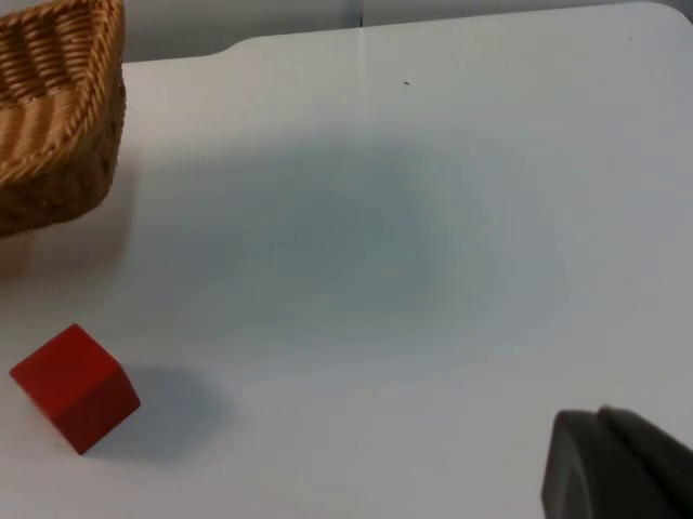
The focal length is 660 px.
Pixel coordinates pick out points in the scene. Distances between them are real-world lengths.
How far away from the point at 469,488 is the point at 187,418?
0.603 feet

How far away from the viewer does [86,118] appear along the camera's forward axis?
388 millimetres

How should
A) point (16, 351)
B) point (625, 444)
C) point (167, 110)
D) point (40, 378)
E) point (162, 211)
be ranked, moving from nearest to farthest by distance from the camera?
point (625, 444), point (40, 378), point (16, 351), point (162, 211), point (167, 110)

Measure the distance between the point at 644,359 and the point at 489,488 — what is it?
14.5 cm

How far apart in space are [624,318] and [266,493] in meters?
0.273

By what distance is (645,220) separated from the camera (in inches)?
20.92

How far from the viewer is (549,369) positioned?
17.52 inches

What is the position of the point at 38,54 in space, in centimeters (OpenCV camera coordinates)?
(-23.8, -17.4, 51.8)

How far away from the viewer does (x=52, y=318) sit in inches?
19.47

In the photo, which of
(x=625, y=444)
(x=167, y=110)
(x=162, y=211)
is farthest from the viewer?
(x=167, y=110)

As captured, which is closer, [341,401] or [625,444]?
[625,444]

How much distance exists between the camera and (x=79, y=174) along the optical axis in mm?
392

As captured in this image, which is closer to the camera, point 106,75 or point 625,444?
point 625,444

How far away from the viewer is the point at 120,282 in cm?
51.4

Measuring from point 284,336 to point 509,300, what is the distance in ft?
0.547

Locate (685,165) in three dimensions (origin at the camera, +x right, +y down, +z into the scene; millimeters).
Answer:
(291, -97, 570)

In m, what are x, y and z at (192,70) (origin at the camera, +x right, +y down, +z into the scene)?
(-0.163, -0.222, 0.707)

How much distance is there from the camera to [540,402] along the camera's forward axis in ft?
1.406

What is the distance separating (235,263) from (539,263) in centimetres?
23.6

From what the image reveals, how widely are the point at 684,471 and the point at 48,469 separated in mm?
407

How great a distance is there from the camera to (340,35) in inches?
29.14

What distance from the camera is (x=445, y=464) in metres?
0.404

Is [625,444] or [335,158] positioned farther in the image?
[335,158]
